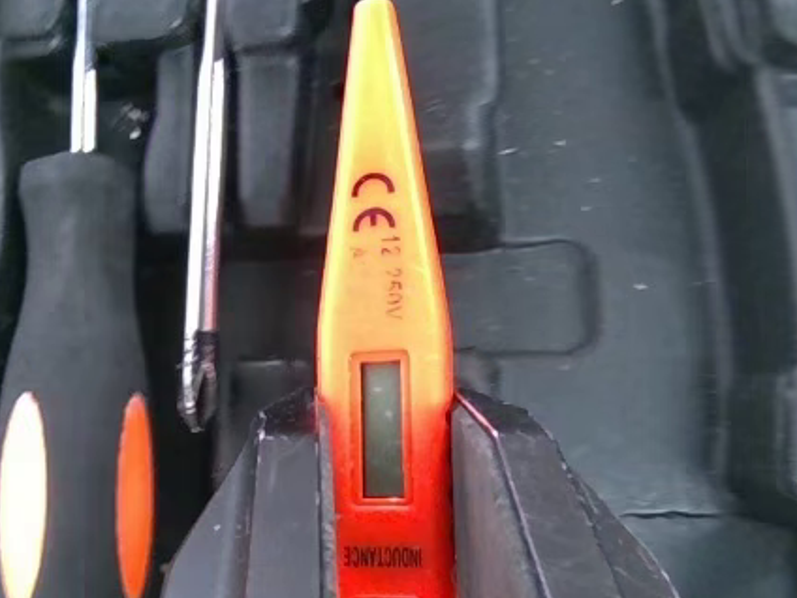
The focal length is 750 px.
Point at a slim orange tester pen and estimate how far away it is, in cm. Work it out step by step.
Position in the image: (376, 298)
Endpoints: (316, 399), (453, 395)
Apparent size = √((453 − 316)² + (399 − 395)²) = 137 px
True size ≈ 1.7 cm
Distance = focal length × true size / apparent size = 750 × 1.7 / 137 = 9.3 cm
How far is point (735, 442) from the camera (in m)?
0.107
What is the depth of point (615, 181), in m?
0.117
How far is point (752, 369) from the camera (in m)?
0.104
